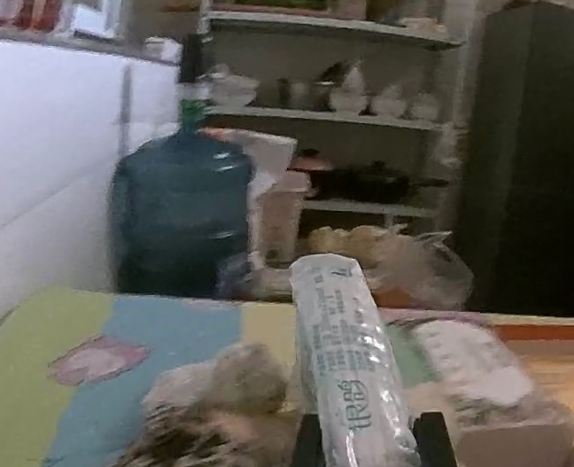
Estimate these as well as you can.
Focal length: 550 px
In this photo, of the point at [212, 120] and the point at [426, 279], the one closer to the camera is the point at [426, 279].
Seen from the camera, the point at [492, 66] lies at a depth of 2.10 meters.
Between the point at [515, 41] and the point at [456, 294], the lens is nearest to the point at [456, 294].
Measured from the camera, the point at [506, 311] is 2.05 meters away.
